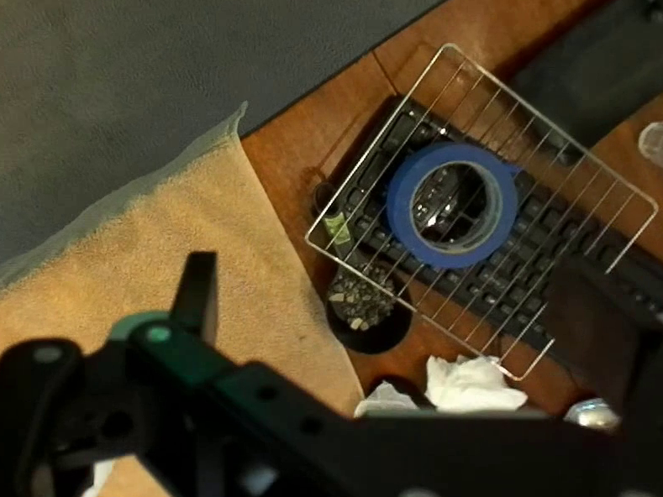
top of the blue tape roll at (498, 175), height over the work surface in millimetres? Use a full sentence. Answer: The top of the blue tape roll at (498, 175) is 60 millimetres above the work surface.
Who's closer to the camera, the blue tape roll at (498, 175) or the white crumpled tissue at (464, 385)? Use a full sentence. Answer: Between the white crumpled tissue at (464, 385) and the blue tape roll at (498, 175), the nearer to the camera turns out to be the blue tape roll.
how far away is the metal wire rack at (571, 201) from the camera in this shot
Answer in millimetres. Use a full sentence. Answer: The z-distance from the camera to the metal wire rack at (571, 201) is 577 millimetres.
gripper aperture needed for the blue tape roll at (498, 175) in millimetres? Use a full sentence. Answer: Side to side, the width of the blue tape roll at (498, 175) is about 110 millimetres.
